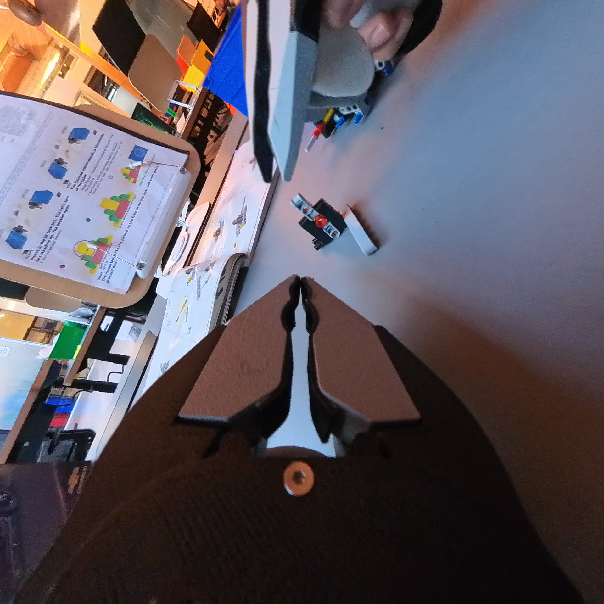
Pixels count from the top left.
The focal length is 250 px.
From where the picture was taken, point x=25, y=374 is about 4957mm away.
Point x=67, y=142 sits 438mm from the camera.
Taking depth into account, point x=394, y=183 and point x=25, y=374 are 7423mm apart.
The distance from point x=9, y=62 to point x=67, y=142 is 7660mm.
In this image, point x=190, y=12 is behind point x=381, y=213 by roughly 4785mm.
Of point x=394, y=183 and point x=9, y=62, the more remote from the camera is point x=9, y=62.
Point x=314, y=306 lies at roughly 106mm from the camera.
